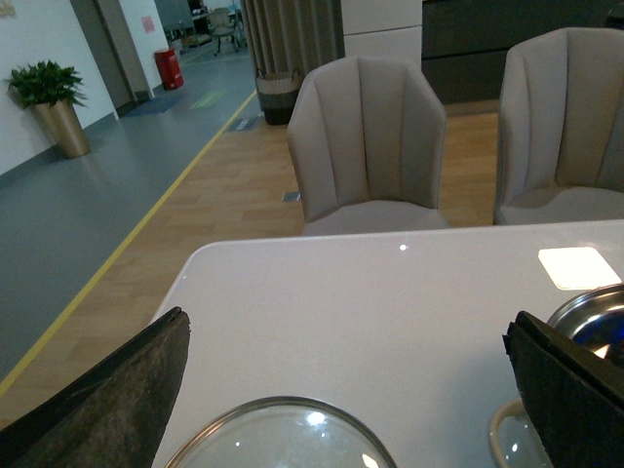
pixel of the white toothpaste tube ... not found
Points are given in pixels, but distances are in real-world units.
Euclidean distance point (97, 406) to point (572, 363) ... 0.089 meters
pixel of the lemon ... not in frame
